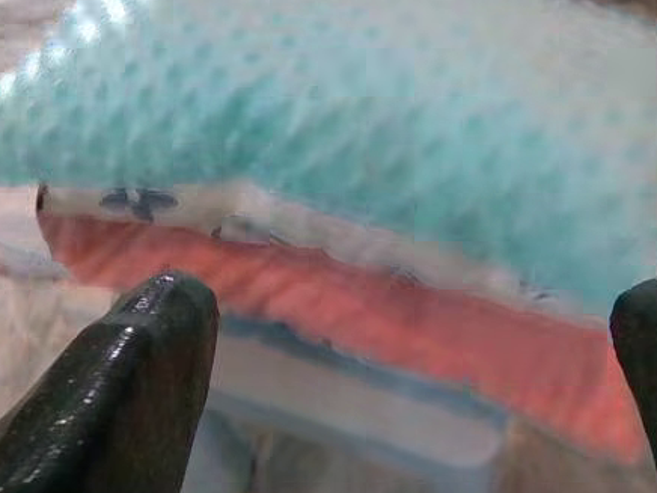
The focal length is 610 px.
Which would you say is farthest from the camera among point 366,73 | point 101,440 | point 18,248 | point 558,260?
point 18,248

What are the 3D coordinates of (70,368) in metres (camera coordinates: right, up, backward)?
(-0.029, -0.014, -0.071)

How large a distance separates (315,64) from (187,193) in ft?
0.32

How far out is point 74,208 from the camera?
367 millimetres

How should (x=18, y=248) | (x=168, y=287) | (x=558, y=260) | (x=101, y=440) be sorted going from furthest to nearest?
1. (x=18, y=248)
2. (x=558, y=260)
3. (x=168, y=287)
4. (x=101, y=440)

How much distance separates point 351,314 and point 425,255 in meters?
0.08

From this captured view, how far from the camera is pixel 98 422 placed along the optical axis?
64 mm

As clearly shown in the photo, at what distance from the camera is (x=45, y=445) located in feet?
0.20

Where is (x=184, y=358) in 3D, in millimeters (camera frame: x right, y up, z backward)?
(-20, -16, -88)

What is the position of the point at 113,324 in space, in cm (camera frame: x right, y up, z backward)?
(-2.7, -1.0, -7.9)

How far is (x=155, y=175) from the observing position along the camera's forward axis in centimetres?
33.0

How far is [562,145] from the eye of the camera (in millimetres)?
257

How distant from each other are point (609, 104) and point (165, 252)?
26.1 centimetres

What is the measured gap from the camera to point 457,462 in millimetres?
357

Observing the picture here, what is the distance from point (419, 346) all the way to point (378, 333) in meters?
0.02

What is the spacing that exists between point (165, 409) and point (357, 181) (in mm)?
213

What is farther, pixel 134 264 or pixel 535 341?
pixel 134 264

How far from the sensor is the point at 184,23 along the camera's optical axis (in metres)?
0.35

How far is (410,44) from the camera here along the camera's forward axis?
309 millimetres

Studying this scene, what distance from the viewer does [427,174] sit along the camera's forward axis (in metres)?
0.27

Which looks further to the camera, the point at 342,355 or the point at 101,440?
the point at 342,355

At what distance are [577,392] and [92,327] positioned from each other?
284 mm

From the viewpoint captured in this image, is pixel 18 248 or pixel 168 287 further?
pixel 18 248
